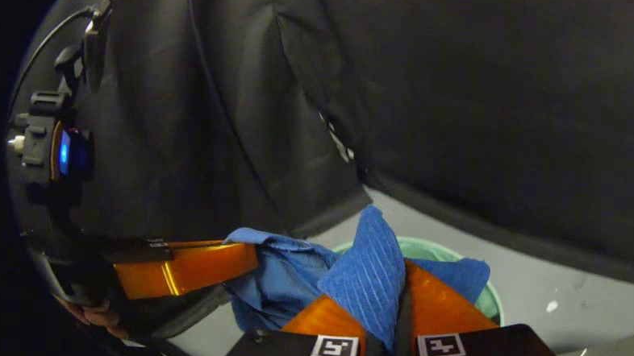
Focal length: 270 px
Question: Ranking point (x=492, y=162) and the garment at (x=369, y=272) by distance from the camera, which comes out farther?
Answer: Point (x=492, y=162)

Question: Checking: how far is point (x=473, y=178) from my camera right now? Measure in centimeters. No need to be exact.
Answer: Approx. 75 cm

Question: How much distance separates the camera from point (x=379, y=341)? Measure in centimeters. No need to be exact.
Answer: Approx. 8 cm

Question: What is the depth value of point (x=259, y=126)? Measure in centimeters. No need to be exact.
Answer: Approx. 98 cm

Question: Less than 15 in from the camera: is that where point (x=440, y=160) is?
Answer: No

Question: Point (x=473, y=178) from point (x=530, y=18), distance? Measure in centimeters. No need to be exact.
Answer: Approx. 62 cm

